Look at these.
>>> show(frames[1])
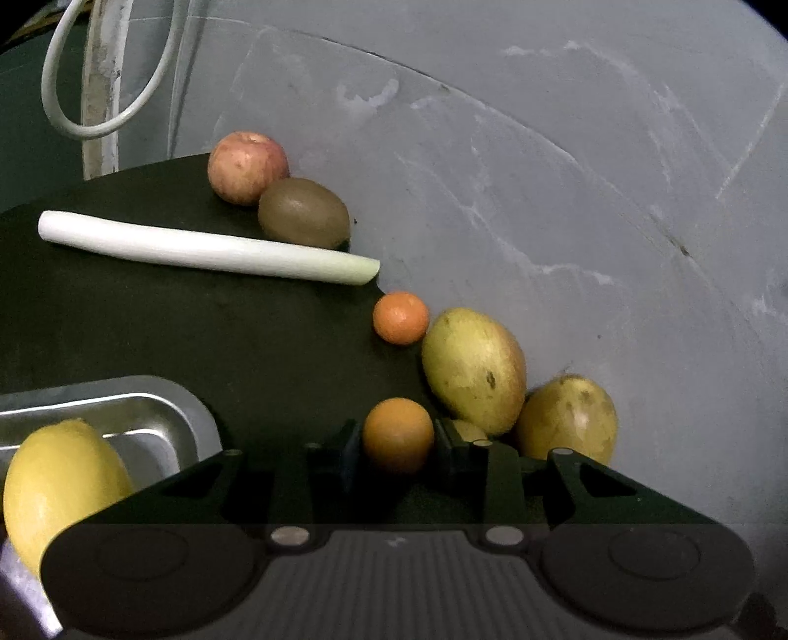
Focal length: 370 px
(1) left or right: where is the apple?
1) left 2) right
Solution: 1
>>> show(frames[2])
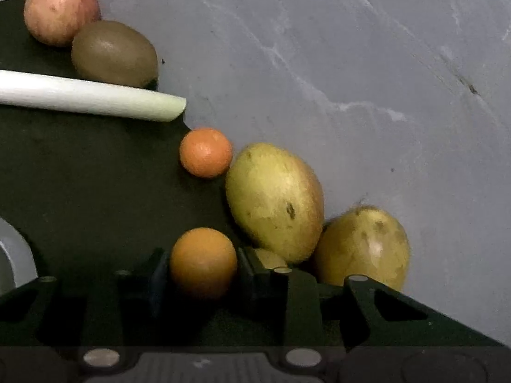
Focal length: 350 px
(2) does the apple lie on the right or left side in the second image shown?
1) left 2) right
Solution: 1
